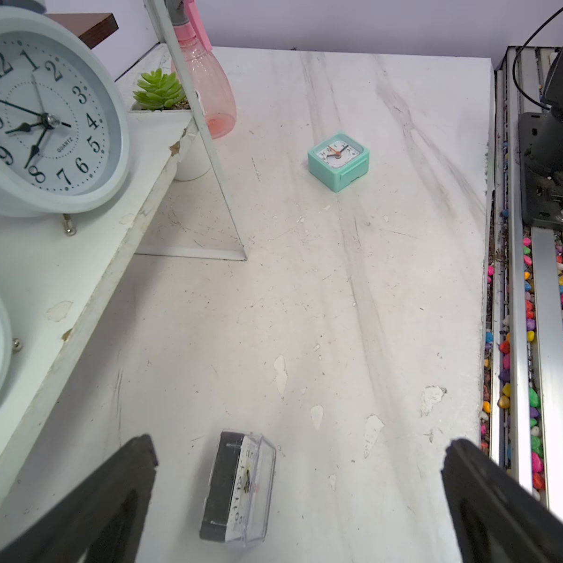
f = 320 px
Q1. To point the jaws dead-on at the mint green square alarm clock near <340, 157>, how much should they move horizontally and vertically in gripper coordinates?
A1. 1.9 inches to the right, then 1.3 inches up

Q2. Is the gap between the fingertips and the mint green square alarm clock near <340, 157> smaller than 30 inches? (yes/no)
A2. yes

